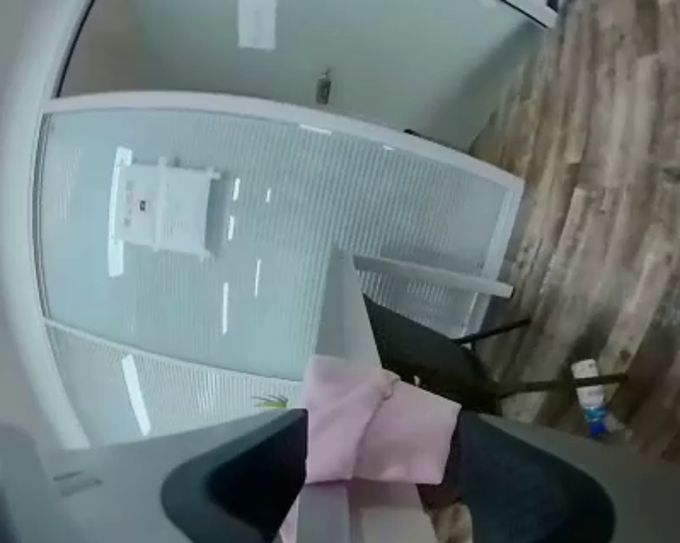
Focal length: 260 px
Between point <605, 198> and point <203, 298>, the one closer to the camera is point <605, 198>.
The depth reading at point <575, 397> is 485 mm.
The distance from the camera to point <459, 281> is 907 mm.
